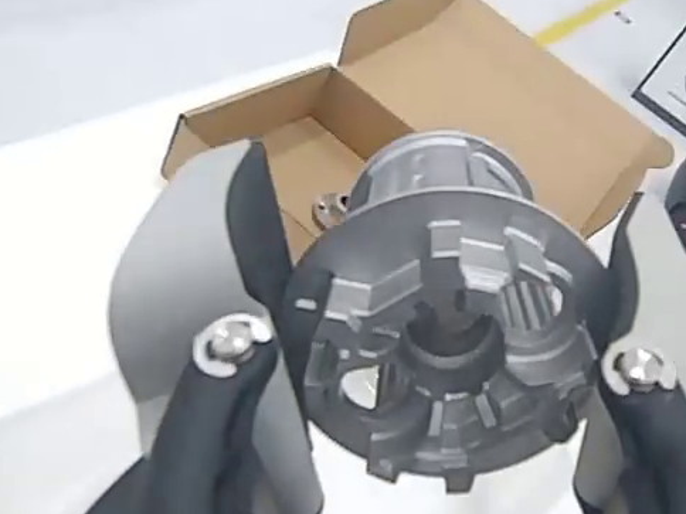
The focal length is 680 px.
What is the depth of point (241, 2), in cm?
205.2
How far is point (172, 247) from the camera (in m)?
0.108
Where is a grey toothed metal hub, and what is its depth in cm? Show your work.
Pixel: (441, 324)
Opposite edges: (344, 447), (544, 210)
Size in pixels = sqrt((544 - 344)^2 + (447 - 210)^2) = 310 px
True size: about 5.6 cm
Depth = focal length * true size / size in pixels = 680 * 5.6 / 310 = 12.3 cm
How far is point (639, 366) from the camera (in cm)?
9.1
